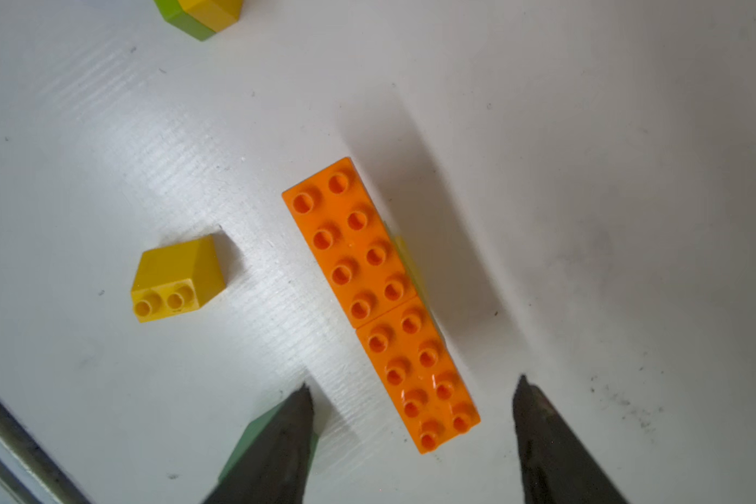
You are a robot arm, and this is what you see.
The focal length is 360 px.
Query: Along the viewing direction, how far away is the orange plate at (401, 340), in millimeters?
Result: 161 mm
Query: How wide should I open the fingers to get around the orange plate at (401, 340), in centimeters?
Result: 3.1 cm
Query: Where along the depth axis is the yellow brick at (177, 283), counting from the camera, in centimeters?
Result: 18.2 cm
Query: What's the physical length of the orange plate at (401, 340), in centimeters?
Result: 6.4 cm
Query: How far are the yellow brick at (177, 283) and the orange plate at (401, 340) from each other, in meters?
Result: 0.116 m
